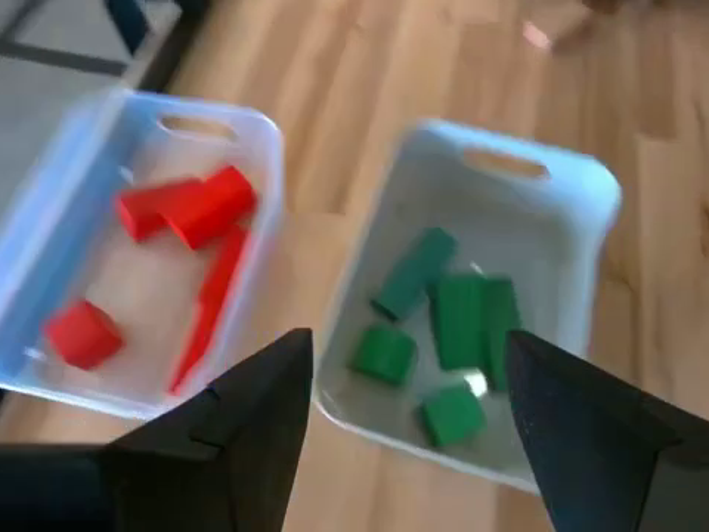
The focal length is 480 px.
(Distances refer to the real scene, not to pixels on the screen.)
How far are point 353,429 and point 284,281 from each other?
117 mm

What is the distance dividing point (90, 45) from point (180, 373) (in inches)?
71.81

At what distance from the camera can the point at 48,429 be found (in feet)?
1.020

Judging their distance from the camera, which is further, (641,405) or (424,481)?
(424,481)

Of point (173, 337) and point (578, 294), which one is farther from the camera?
point (173, 337)

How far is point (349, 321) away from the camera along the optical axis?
0.311 metres

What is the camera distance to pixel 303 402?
0.311ft

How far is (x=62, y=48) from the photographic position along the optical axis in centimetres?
170.3

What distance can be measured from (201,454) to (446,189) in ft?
1.053

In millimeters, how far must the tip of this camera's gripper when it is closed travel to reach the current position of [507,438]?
221

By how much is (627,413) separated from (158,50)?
1.576 feet

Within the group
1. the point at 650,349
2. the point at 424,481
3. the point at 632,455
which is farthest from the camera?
the point at 650,349

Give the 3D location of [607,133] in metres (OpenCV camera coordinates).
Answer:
(0.216, -0.113, 0.399)

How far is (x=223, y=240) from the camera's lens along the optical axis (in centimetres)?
35.6

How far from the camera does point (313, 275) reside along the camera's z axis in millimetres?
351

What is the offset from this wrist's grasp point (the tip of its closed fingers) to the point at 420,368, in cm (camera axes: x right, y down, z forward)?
(2.9, 4.8, 20.7)

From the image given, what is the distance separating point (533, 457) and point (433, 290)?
9.30 inches

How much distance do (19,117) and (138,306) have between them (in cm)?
161.9

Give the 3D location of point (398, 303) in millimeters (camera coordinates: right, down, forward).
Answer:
(29, 25, 321)

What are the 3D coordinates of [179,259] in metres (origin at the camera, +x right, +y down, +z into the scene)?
(-0.129, -0.005, 0.358)

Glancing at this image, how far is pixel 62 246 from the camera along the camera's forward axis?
0.332 m

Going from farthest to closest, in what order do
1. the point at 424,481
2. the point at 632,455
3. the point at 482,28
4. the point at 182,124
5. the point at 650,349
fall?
the point at 482,28 → the point at 182,124 → the point at 650,349 → the point at 424,481 → the point at 632,455

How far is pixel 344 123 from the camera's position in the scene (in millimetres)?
413

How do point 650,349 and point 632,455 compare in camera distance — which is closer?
point 632,455

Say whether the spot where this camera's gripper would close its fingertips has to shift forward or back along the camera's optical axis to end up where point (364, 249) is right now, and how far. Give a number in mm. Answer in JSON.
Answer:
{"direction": "forward", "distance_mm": 165}

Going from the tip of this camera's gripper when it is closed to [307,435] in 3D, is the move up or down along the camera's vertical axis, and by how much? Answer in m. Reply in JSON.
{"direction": "down", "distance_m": 0.087}

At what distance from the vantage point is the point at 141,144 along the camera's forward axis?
0.370 meters
